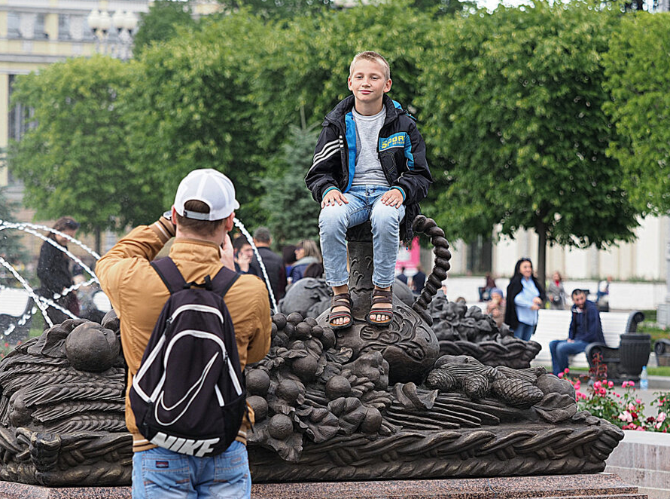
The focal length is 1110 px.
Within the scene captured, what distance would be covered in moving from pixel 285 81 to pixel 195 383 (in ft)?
93.2

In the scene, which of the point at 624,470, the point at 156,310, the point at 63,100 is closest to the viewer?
the point at 156,310

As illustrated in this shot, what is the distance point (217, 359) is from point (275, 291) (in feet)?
30.7

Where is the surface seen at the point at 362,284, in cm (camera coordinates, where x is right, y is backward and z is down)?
(16, -646, 20)

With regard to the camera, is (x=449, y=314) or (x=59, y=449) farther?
(x=449, y=314)

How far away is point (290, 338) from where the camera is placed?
5.99 metres

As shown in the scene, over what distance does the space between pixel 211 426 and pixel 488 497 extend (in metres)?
2.50

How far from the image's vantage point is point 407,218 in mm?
6414

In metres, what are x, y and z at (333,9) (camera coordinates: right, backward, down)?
(-0.04, -37.28, -8.08)

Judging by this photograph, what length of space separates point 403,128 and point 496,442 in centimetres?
183

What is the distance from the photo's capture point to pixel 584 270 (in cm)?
5474

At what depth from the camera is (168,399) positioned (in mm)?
3568

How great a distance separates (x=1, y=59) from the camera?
7824 centimetres

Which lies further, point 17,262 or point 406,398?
point 17,262

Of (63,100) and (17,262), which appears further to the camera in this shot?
(63,100)

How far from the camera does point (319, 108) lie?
3066 centimetres

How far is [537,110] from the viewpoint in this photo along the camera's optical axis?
26.9 m

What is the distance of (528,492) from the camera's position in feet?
18.8

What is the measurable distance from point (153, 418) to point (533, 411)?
3.16m

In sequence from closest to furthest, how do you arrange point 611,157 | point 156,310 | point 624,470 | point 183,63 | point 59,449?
point 156,310
point 59,449
point 624,470
point 611,157
point 183,63

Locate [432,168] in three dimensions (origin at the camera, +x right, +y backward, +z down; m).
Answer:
(2.67, -30.35, -2.21)

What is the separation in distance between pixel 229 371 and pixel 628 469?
4885 millimetres

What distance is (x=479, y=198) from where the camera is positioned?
94.9 ft
